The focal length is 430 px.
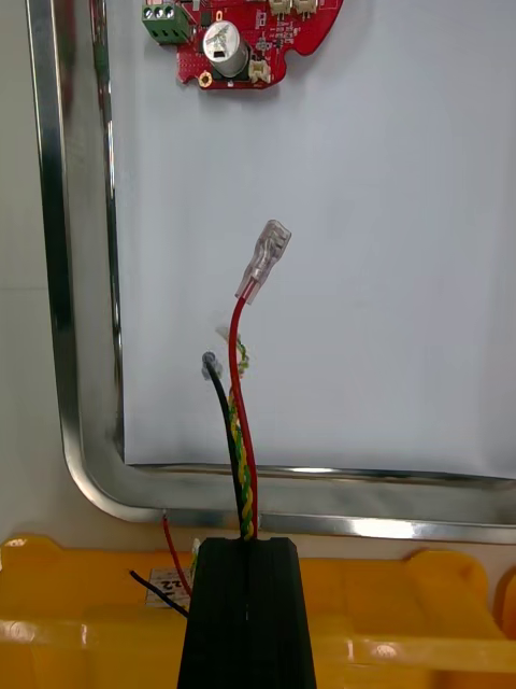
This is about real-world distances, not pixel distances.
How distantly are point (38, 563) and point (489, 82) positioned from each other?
1.127ft

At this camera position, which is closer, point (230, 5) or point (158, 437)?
point (230, 5)

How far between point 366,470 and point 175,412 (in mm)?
108

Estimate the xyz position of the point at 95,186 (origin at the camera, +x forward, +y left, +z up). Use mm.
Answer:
(197, 72, 73)

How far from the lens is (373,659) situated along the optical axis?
18.0cm

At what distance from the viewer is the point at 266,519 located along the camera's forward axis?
0.209m

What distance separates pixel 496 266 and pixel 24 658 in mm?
364

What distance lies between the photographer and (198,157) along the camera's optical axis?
0.203m

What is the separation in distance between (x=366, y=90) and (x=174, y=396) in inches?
6.89

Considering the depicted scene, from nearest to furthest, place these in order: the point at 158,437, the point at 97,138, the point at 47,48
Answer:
the point at 47,48 < the point at 97,138 < the point at 158,437

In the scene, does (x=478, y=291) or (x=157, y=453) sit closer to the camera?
(x=478, y=291)

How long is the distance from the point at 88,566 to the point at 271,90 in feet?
0.887

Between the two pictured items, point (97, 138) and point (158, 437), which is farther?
point (158, 437)

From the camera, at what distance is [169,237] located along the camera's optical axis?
21.2 centimetres

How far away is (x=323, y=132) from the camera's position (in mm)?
196

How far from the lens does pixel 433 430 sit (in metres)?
0.223

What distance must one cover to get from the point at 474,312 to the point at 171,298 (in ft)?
0.498

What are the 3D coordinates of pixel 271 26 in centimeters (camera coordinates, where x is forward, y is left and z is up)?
(17.9, -1.0, 13.5)

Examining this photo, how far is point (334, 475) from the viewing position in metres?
0.230

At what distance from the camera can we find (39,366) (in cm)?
23.6

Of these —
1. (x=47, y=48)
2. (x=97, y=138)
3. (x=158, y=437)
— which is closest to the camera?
(x=47, y=48)

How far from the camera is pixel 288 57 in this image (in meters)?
0.190

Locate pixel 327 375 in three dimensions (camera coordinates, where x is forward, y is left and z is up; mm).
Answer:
(220, -41, -16)
